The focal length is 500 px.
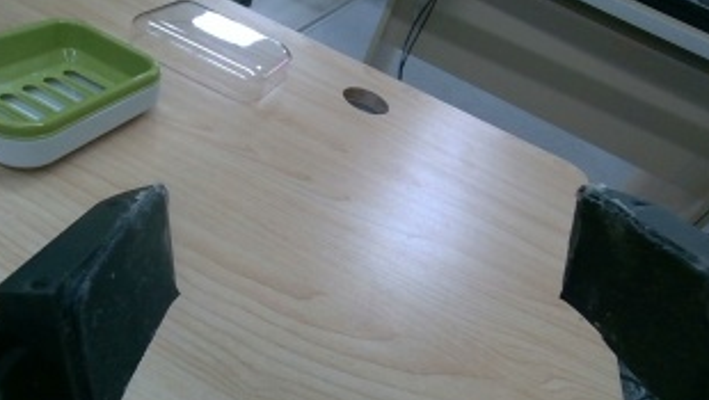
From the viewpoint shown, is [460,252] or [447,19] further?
[447,19]

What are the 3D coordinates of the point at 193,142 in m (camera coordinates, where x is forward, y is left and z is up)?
(0.358, 0.117, 0.042)

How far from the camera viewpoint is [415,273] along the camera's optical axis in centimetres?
33.0

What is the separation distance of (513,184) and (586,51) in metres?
1.039

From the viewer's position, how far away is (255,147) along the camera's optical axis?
0.377 meters

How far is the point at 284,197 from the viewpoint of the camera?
1.129 ft

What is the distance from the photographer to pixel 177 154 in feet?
1.121

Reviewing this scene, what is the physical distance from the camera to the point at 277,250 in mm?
304

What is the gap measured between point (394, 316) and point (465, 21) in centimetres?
126.4

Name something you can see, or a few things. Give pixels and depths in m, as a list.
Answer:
- dish [30, 83]: 0.332 m
- lid [211, 44]: 0.443 m

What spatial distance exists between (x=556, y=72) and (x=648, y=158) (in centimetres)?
35.5

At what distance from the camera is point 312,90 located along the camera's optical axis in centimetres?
48.0

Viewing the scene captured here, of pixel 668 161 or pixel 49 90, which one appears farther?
pixel 668 161

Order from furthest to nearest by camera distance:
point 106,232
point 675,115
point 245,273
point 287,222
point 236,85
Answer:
1. point 675,115
2. point 236,85
3. point 287,222
4. point 245,273
5. point 106,232

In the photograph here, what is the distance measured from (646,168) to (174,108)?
1406 mm

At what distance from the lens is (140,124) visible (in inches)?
13.94

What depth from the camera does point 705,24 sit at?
126.2cm

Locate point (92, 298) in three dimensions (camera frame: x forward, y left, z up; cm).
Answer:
(6.4, 3.4, -1.3)
